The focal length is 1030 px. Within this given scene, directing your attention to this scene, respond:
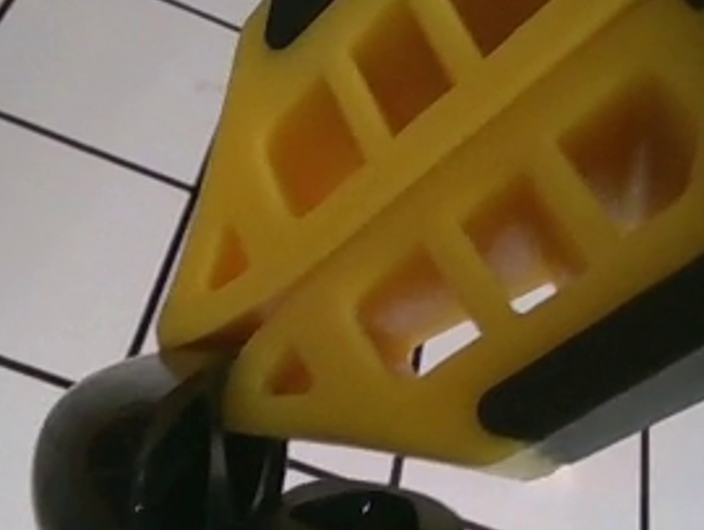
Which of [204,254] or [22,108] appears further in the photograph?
[22,108]

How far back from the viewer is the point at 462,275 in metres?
0.09

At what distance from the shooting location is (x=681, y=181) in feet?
0.28

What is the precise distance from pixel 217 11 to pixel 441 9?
39.3 centimetres

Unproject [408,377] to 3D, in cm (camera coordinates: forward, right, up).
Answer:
(9.3, 0.5, -1.0)

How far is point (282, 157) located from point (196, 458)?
31 mm

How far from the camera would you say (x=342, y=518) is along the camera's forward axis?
0.328 feet

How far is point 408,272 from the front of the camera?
3.78 inches

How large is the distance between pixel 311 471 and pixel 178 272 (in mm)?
250

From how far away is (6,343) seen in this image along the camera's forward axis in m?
0.34

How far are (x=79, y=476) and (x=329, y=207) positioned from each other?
33 mm

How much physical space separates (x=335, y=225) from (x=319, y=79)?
0.047ft

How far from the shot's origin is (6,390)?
32.8cm

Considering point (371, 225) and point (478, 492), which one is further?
point (478, 492)

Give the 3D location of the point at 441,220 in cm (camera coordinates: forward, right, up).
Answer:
(9.2, 0.8, 0.4)

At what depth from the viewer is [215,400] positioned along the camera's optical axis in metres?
0.10

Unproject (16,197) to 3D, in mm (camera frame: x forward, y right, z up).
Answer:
(372, -121, 24)

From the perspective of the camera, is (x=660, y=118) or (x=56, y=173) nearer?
(x=660, y=118)

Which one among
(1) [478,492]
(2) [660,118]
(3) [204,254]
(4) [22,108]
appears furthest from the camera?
(4) [22,108]

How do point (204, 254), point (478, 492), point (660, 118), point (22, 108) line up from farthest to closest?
point (22, 108)
point (478, 492)
point (204, 254)
point (660, 118)

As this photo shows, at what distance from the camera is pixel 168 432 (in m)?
0.09

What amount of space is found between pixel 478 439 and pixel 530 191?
2.2cm

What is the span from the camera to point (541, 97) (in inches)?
3.44
